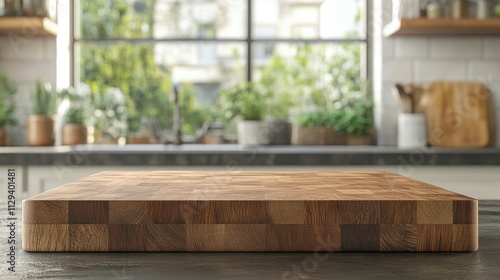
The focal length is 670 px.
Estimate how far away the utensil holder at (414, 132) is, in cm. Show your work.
Edge pixels: (411, 113), (411, 148)
Physical size ≈ 16.5 cm
Size in pixels = 148 − 113 = 35 px
Depth = focal length × physical size / size in pixels = 670 × 16.5 / 35 = 315.9 cm
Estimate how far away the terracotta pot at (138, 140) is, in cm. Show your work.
Edge pixels: (127, 140), (149, 140)
Physical size ≈ 11.5 cm
Size in pixels = 149 − 127 = 22 px
Depth = focal length × physical size / size in pixels = 670 × 11.5 / 22 = 350.2 cm
